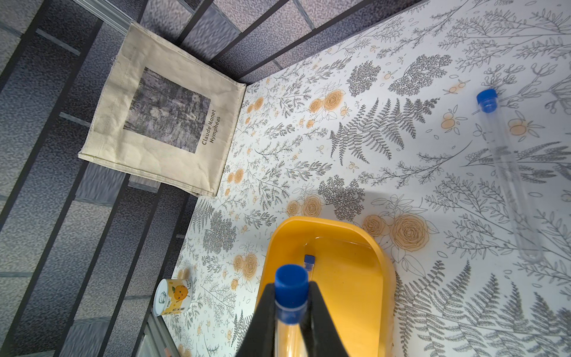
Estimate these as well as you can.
Along the camera's viewing axis, the can seen at (172, 296) is 47.0 cm out.
Of the point at (302, 214) and the point at (404, 339), the camera is farther from the point at (302, 214).
Of the point at (451, 48) and the point at (363, 72), the lower depth value goes to the point at (451, 48).
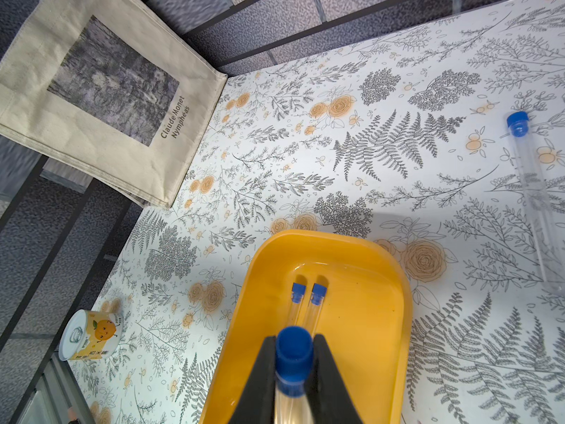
Along the camera's viewing axis, the tray seen at (363, 323) is 23.7 cm out.
Of the point at (448, 140) and the point at (531, 242), the camera is farther from the point at (448, 140).
Of the point at (337, 48) and the point at (564, 180), the lower depth value goes to the point at (564, 180).
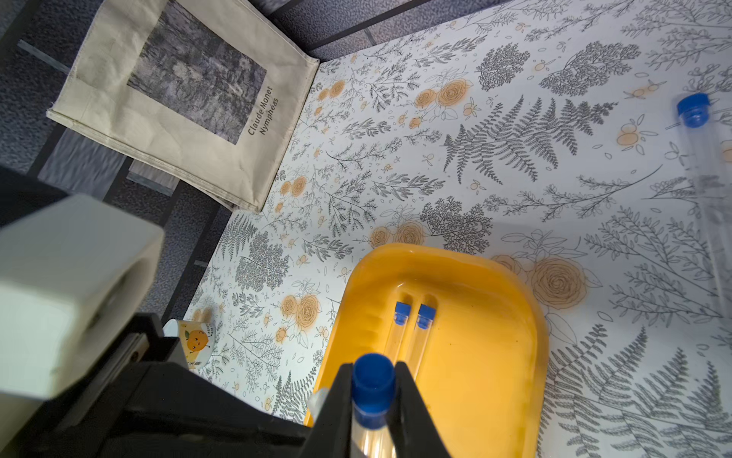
Along the camera's viewing axis, the point at (263, 284) is 43.6 cm out.
Of the point at (316, 443) and the point at (407, 308), the camera is farther from the point at (407, 308).
Of the point at (564, 308) and the point at (103, 111), the lower depth value goes to the point at (564, 308).
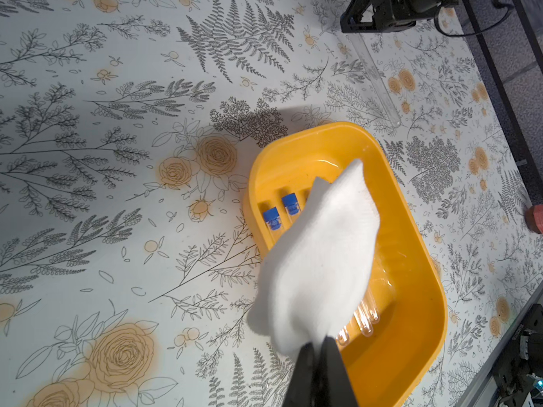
Along the camera's viewing axis, the point at (62, 239) is 22.3 cm out.
Of the point at (384, 145) and the point at (3, 191), the camera is farther from the point at (384, 145).
Of the point at (421, 393) and the point at (489, 270), the lower depth value goes to the point at (421, 393).
